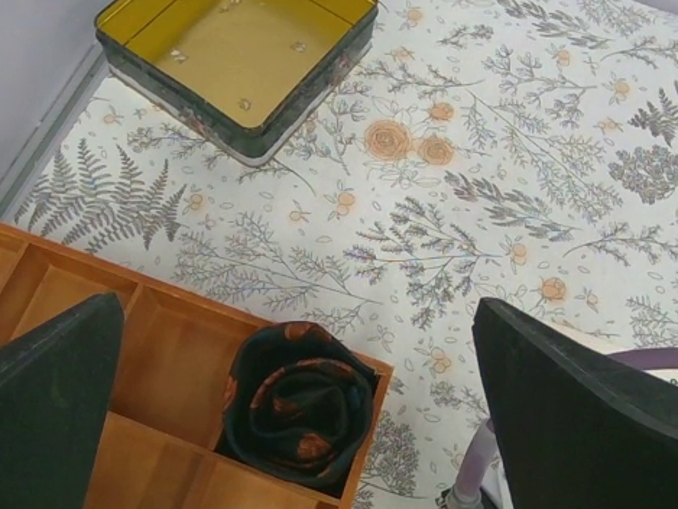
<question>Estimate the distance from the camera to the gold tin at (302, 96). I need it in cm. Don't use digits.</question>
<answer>forty-eight centimetres</answer>
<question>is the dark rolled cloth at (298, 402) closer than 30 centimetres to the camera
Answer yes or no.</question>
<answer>no</answer>
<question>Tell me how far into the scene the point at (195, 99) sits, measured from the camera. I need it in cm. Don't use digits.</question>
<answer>forty-six centimetres</answer>
